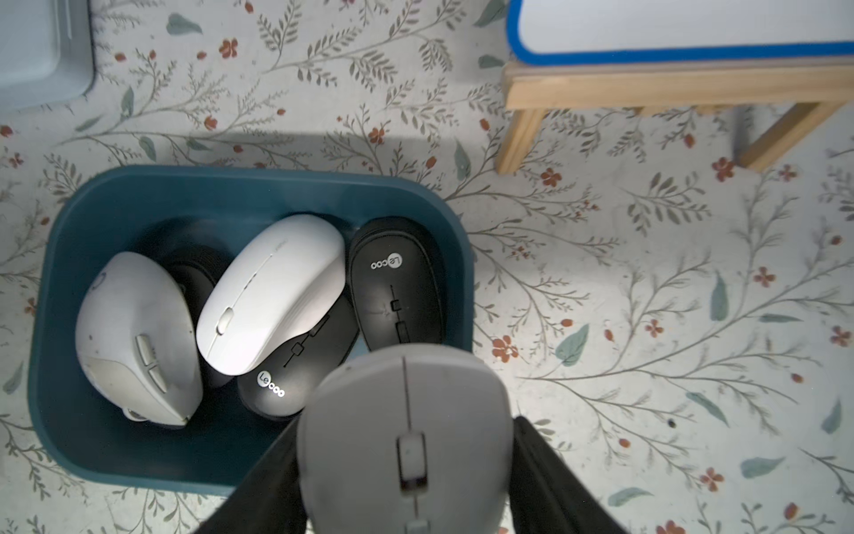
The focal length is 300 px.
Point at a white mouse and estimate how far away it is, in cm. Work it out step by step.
Location: (280, 286)
Edges: (236, 257), (305, 331)
Size in the image = √((305 − 236)² + (331 − 257)²) = 101 px
Real size ≈ 6.4 cm
Distance = focal length × real size ÷ size in the image = 300 × 6.4 ÷ 101 = 19.0 cm
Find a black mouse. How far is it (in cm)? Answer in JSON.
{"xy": [277, 386], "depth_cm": 19.4}
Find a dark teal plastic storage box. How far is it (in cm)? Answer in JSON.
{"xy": [143, 210], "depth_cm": 19.7}
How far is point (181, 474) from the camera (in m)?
0.163
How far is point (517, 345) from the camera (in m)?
0.222
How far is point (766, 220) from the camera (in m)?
0.221
